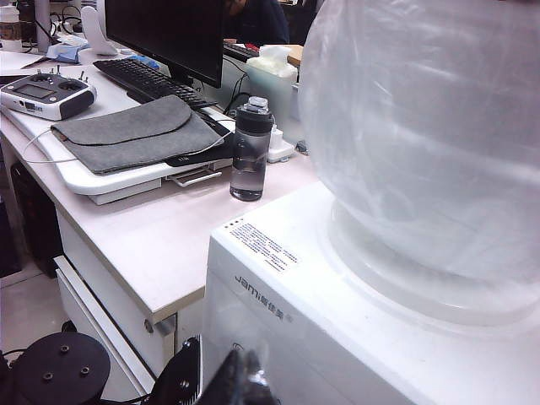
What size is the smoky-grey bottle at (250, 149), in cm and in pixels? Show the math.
Real size ≈ 20.8 cm
Edge pixels: (246, 200), (256, 97)
Apparent size = √((256 - 246)² + (200 - 97)²) = 103 px
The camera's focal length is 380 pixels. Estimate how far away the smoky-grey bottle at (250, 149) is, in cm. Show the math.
Distance from the camera = focal length · real size / apparent size = 380 · 20.8 / 103 = 76.7 cm
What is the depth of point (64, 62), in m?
1.376
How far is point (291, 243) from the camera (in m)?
0.350
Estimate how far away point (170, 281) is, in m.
0.574
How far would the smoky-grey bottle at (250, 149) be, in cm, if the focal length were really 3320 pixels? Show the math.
Distance from the camera = focal length · real size / apparent size = 3320 · 20.8 / 103 = 670.4 cm
